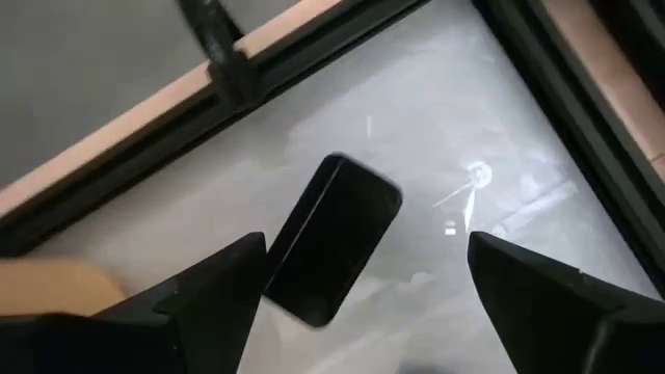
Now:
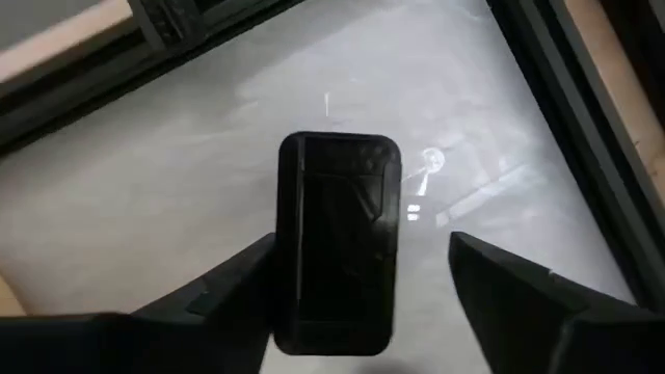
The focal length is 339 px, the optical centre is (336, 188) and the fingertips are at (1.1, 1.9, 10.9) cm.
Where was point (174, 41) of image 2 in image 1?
[240, 100]
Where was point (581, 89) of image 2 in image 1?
[591, 114]
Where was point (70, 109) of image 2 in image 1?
[161, 159]
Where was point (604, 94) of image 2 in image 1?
[612, 116]
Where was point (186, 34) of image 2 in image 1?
[248, 95]
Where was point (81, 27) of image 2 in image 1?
[170, 96]
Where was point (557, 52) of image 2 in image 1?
[564, 83]
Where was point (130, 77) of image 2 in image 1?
[206, 130]
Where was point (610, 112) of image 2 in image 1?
[620, 132]
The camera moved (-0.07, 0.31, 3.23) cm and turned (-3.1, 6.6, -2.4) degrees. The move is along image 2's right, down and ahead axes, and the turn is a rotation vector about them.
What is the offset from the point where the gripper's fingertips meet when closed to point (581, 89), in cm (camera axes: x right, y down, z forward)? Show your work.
Same point in image 1: (591, 114)
Lens distortion: small
With the camera's turn undone = (591, 114) rotated by (3.1, -6.6, 2.4) degrees = (540, 110)
Disparity in x = 540 - 581 = -41 px
Pixels from centre = 540 - 336 = 204 px
Depth = (focal length * move right - pixels from centre * move ahead) / disparity = (339 * (-0.07) - 204 * 3.23) / (-41) = (-23.73 - 658.92) / (-41) = -682.65 / (-41) = 16.6 cm
Right of the camera = (x - centre x) * depth / focal length = (581 - 336) * 16.6 / 339 = 12.0 cm
Down from the camera = (y - centre y) * depth / focal length = (89 - 188) * 16.6 / 339 = -4.8 cm
Offset = (right, down, depth) - fingertips = (12.0, -4.8, 16.6) - (1.1, 1.9, 10.9) = (10.9, -6.7, 5.7) cm
Between the fingers? no
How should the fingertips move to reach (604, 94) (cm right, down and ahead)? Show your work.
Same point in image 1: (612, 116)
Lens distortion: small
With the camera's turn undone = (612, 116) rotated by (3.1, -6.6, 2.4) degrees = (558, 113)
Disparity in x = 558 - 604 = -46 px
Pixels from centre = 558 - 336 = 222 px
Depth = (focal length * move right - pixels from centre * move ahead) / disparity = (339 * (-0.07) - 222 * 3.23) / (-46) = (-23.73 - 717.06) / (-46) = -740.79 / (-46) = 16.1 cm
Right of the camera ~ 12.9 cm
Down from the camera ~ -4.6 cm
Offset = (right, down, depth) - fingertips = (12.9, -4.6, 16.1) - (1.1, 1.9, 10.9) = (11.8, -6.5, 5.2) cm
Between the fingers? no
